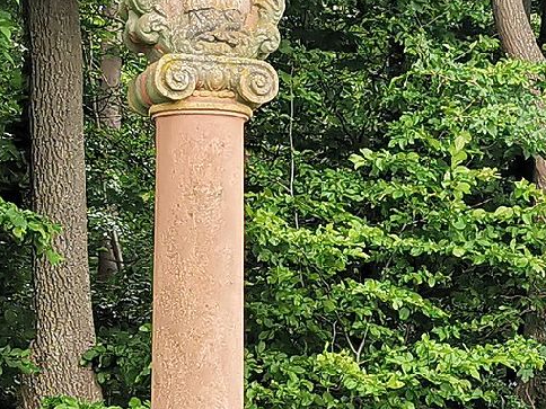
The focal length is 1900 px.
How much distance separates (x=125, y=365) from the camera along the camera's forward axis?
10222 mm

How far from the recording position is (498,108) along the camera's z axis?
31.5ft

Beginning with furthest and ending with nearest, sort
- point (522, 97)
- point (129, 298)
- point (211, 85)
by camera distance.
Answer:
1. point (129, 298)
2. point (522, 97)
3. point (211, 85)

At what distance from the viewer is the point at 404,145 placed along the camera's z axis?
996 centimetres

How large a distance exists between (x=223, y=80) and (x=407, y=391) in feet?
12.7

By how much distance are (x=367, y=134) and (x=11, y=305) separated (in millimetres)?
2268

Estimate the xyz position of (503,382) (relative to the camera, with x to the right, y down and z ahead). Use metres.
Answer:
(1.28, 1.00, 10.56)

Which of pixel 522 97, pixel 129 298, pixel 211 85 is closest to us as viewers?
pixel 211 85

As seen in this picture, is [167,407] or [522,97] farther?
[522,97]

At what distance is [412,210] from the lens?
9834 millimetres

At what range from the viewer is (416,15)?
11470 mm

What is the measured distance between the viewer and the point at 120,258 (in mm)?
12820

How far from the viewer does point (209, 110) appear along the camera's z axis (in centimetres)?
593

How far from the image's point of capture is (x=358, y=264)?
10.1 m

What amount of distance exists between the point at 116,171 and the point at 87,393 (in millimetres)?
2155

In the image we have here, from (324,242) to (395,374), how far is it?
0.75m

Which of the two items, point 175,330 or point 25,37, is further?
point 25,37

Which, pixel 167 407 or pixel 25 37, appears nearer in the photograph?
pixel 167 407

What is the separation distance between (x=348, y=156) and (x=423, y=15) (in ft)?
4.04

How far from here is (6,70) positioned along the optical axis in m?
10.5

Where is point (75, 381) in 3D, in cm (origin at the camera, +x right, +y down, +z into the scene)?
(-104, 94, 1032)

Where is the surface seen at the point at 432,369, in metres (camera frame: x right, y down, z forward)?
(0.79, 0.82, 9.43)

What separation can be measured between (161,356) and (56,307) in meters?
4.50
